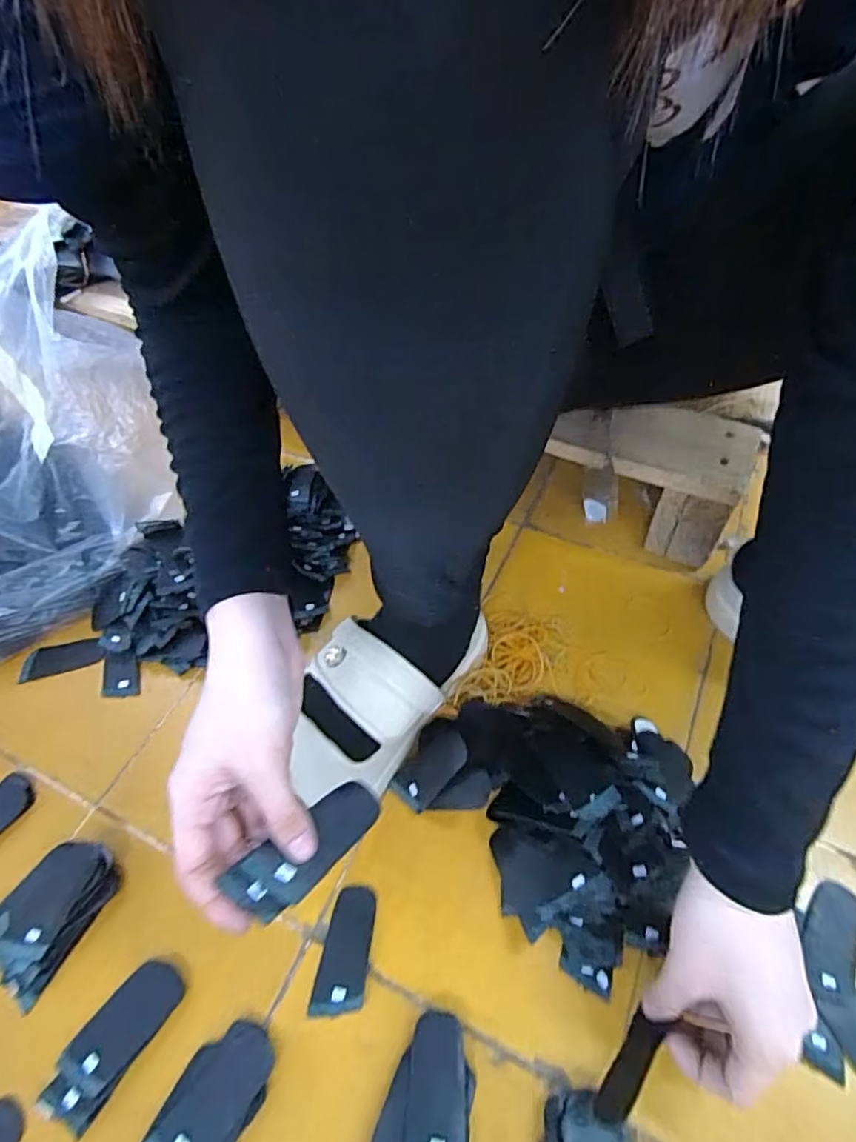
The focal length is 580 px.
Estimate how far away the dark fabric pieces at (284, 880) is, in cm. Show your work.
Opposite edges: (235, 905), (377, 798)
Actual size ≈ 9.4 cm
Apparent size = √((377 - 235)² + (905 - 798)²) = 178 px
Depth = focal length · actual size / apparent size = 580 · 9.4 / 178 = 30.6 cm
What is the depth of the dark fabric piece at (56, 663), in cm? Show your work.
Opposite edges: (21, 668), (104, 648)
Actual size ≈ 7.8 cm
Apparent size = √((104 - 21)² + (668 - 648)²) = 85 px
Depth = focal length · actual size / apparent size = 580 · 7.8 / 85 = 53.2 cm
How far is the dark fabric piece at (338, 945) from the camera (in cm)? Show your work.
Opposite edges: (363, 885), (331, 1017)
Actual size ≈ 9.0 cm
Apparent size = √((363 - 331)² + (1017 - 885)²) = 136 px
Depth = focal length · actual size / apparent size = 580 · 9.0 / 136 = 38.4 cm
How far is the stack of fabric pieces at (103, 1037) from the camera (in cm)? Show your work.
Opposite edges: (169, 961), (54, 1118)
Actual size ≈ 11.9 cm
Apparent size = √((169 - 54)² + (1118 - 961)²) = 195 px
Depth = focal length · actual size / apparent size = 580 · 11.9 / 195 = 35.4 cm
